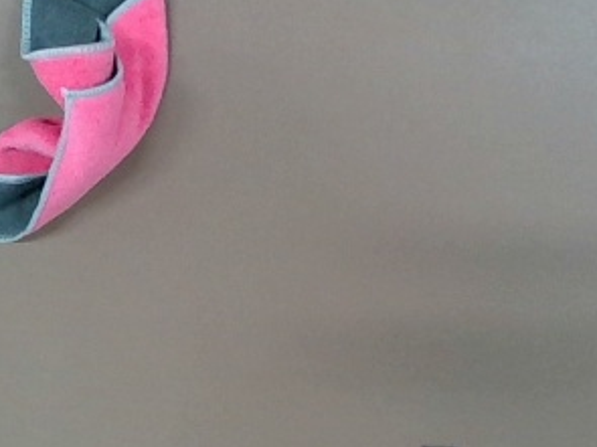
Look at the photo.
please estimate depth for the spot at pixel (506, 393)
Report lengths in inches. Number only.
24.8
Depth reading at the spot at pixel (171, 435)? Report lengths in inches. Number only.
24.0
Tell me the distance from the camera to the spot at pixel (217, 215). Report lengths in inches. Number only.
22.6
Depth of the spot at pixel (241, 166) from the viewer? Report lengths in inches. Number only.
22.4
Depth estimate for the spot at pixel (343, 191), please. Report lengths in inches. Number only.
22.8
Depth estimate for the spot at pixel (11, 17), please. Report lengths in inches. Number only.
20.8
